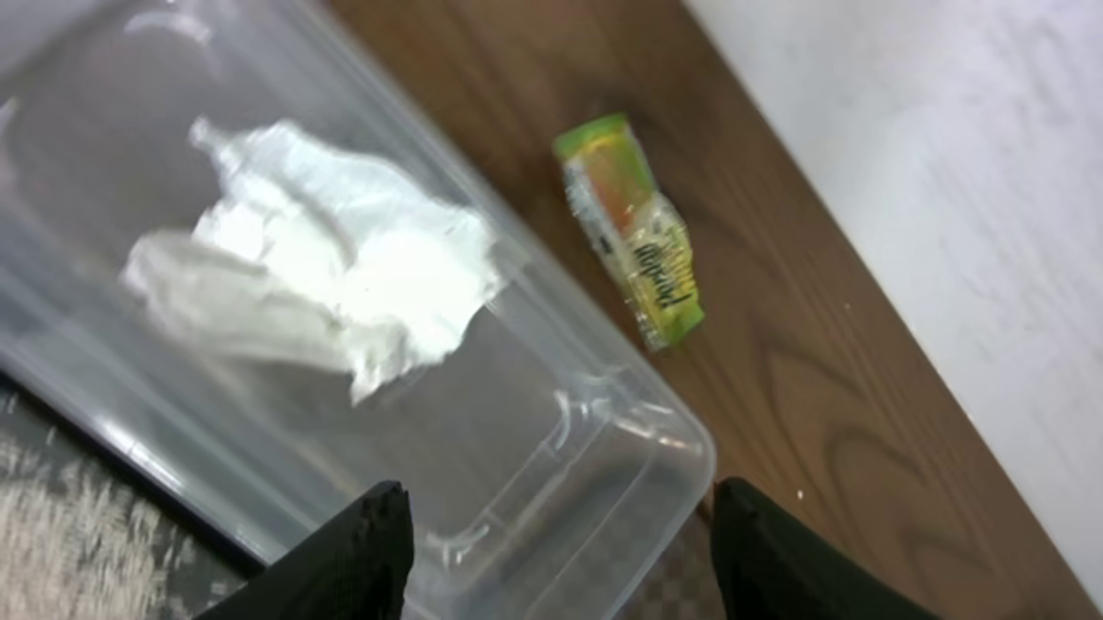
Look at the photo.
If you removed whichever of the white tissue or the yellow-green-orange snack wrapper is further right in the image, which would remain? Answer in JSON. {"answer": "the white tissue"}
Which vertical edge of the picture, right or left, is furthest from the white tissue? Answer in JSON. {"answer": "right"}
